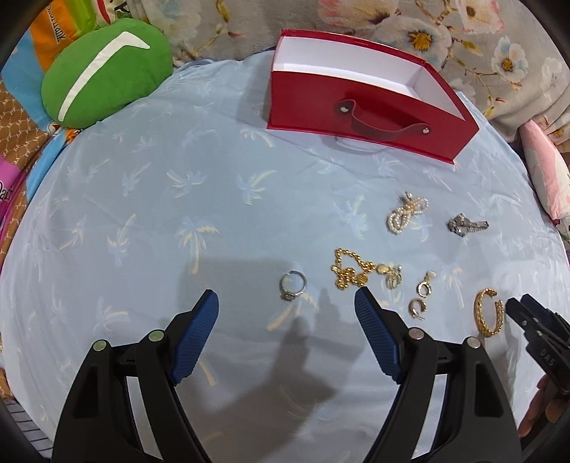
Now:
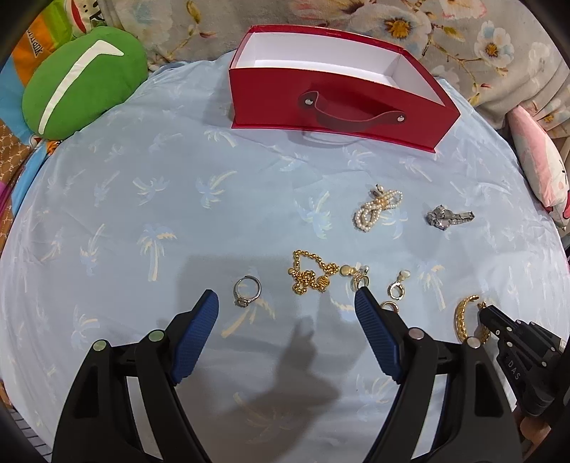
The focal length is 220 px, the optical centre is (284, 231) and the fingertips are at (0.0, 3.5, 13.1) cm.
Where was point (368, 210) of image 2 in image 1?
[399, 215]
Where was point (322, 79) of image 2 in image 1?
[356, 89]
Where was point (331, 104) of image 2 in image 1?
[365, 113]
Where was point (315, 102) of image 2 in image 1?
[352, 110]
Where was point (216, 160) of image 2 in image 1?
[254, 159]
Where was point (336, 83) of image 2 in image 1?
[368, 93]
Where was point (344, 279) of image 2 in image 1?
[380, 276]
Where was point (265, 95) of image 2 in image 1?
[304, 99]
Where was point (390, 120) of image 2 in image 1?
[417, 132]
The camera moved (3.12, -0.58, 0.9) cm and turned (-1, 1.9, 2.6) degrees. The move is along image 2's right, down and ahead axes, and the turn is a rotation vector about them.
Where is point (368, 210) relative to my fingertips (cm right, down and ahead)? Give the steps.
In image 1: (399, 215)
Lens distortion: too large to triangulate
Estimated depth ≈ 20.7 cm
Right of the camera ≈ 8.3 cm
Down from the camera ≈ -2.0 cm
Offset = (right, down, depth) − fingertips = (8.3, -2.0, 20.7) − (0.0, 3.5, 13.1) = (8.3, -5.5, 7.6) cm
Between the fingers? no
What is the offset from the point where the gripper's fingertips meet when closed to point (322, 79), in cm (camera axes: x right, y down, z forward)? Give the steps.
In image 1: (356, 89)
Lens distortion: too large to triangulate
Estimated depth ≈ 20.5 cm
Right of the camera ≈ 4.3 cm
Down from the camera ≈ -17.3 cm
Offset = (right, down, depth) − fingertips = (4.3, -17.3, 20.5) − (0.0, 3.5, 13.1) = (4.3, -20.8, 7.4) cm
Between the fingers? no
